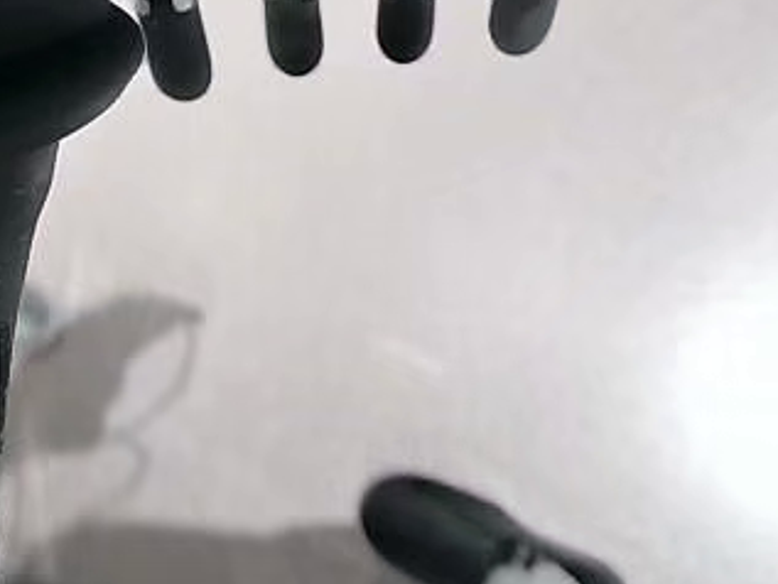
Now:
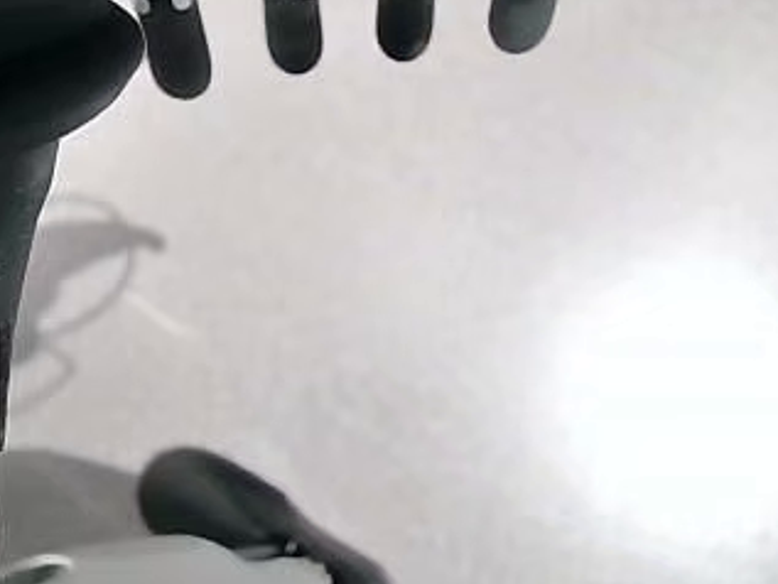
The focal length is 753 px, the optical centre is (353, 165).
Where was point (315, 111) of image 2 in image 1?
[480, 142]
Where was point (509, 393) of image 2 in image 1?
[713, 388]
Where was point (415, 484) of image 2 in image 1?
[634, 486]
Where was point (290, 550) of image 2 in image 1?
[521, 555]
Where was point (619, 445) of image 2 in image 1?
out of view
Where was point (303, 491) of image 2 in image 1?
[523, 503]
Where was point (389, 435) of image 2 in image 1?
[599, 441]
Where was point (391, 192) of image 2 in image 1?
[565, 208]
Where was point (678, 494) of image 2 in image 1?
out of view
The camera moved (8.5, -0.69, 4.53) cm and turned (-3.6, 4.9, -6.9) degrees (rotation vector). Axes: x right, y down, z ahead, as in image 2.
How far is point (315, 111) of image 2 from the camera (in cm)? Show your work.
Match in image 1: (480, 142)
Lens distortion: small
Without the rotation = (480, 142) rotated by (3.6, -4.9, 6.9) degrees = (420, 107)
Parallax in x = 420 - 315 = 105 px
Pixels from centre = 420 - 353 = 67 px
Depth = (focal length × move right - pixels from centre × move ahead) / parallax = (753 × 8.5 - 67 × 4.53) / 105 = (6400.5 - 303.51) / 105 = 6096.99 / 105 = 58.1 cm
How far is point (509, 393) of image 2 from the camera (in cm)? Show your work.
Match in image 1: (713, 388)
Lens distortion: small
Without the rotation = (713, 388) rotated by (3.6, -4.9, 6.9) degrees = (607, 366)
Parallax in x = 607 - 509 = 98 px
Pixels from centre = 607 - 353 = 254 px
Depth = (focal length × move right - pixels from centre × move ahead) / parallax = (753 × 8.5 - 254 × 4.53) / 98 = (6400.5 - 1150.62) / 98 = 5249.88 / 98 = 53.6 cm
